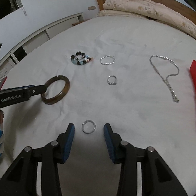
Question: 10 inches: is the sheet at (128, 108) farther than that from the camera?
Answer: No.

Question: How much is the distance from point (111, 44) to point (136, 109)?
Answer: 9 inches.

Question: Please tell me the depth of point (68, 175) as seen from the camera.
Answer: 4 inches.

Question: Could you estimate how far point (111, 44) is from the camera?
Answer: 11 inches.

Question: Is point (136, 109) nearer to the camera than point (76, 46), or the other way round?
Answer: Point (136, 109).

Question: i need the depth for point (20, 143)
Answer: 5 inches.

Question: Verify: point (56, 58) has smaller depth from the camera than point (51, 122).
Answer: No.

Question: Between the sheet at (128, 108) and point (76, 46), how far is it?
Answer: 12 inches.

